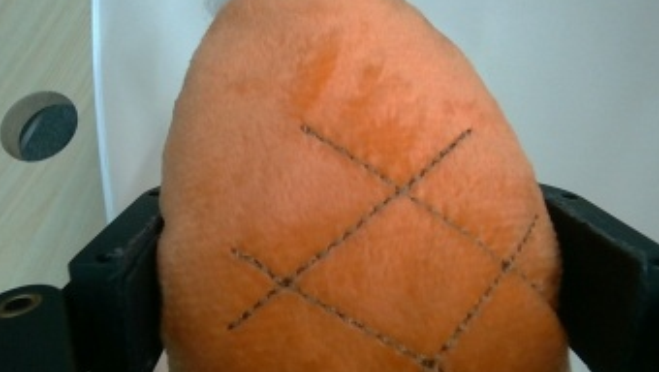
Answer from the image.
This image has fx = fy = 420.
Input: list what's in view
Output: An orange plush item with dark stitched lines, black gripper jaws on both sides, a white surface behind, and a light wood-look surface with a round hole at left.
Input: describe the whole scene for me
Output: A close-up from the gripper camera shows a fuzzy orange plush item with dark crisscross stitching, sitting between two black jaws. Behind it is a plain white surface, and a light wood-look surface with a round hole shows on the left.
Input: From the orange plush toy at (363, 237), how far is the spot at (627, 258)? Tell me briefly.
Output: My estimate is 0.043m.
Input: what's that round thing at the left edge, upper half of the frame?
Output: It looks like a round hole in the light wood-look surface, with something dark grey visible inside.
